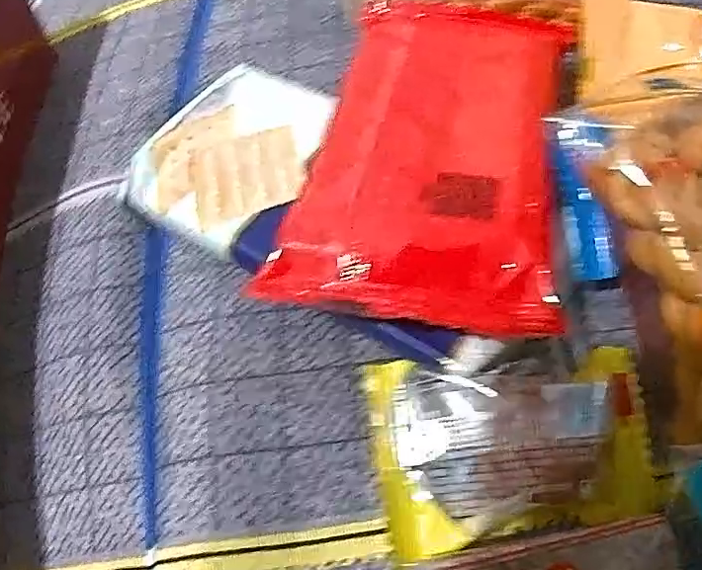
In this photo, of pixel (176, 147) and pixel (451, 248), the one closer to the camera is pixel (451, 248).
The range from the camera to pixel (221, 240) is 5.7 inches.
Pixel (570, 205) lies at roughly 5.3 inches from the camera.
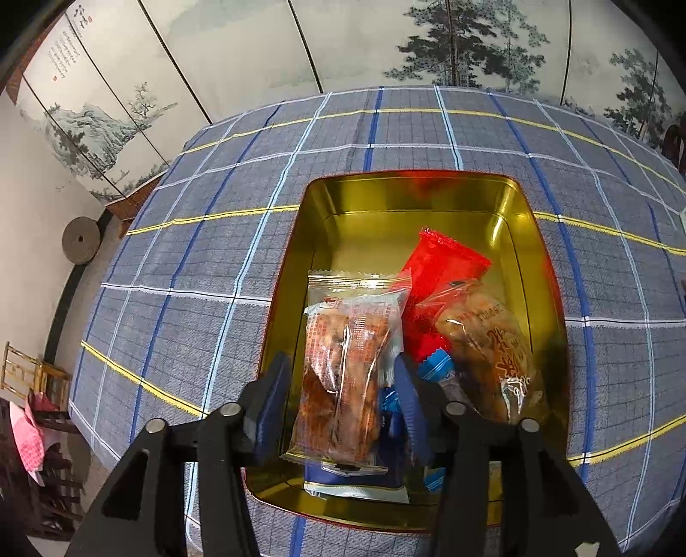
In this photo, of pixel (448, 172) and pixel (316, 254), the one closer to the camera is pixel (448, 172).
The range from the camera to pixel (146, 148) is 39.6 inches.
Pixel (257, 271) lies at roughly 9.5 inches from the camera.
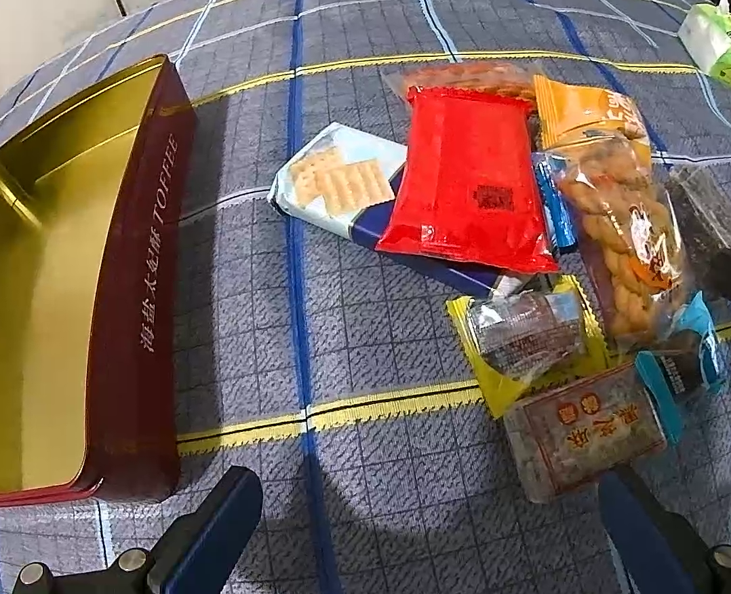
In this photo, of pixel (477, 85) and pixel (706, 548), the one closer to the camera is pixel (706, 548).
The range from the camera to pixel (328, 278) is 6.6 inches.
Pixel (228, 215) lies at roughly 7.6 inches from the camera.
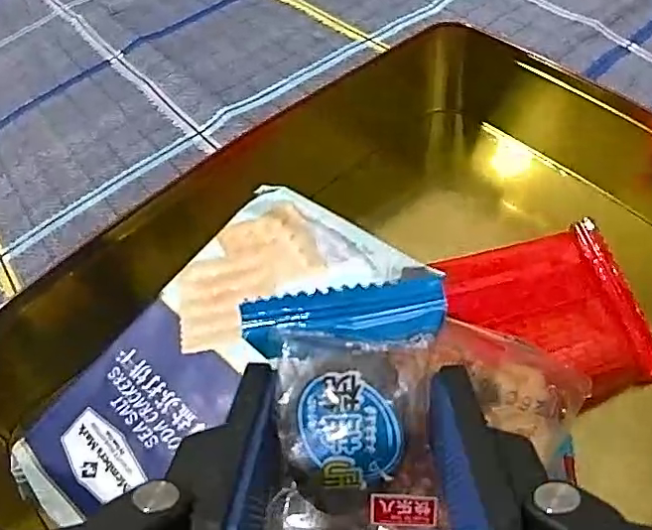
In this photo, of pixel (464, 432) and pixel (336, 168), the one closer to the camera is pixel (464, 432).
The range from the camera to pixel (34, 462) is 5.9 inches.
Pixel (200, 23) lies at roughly 13.6 inches from the camera.
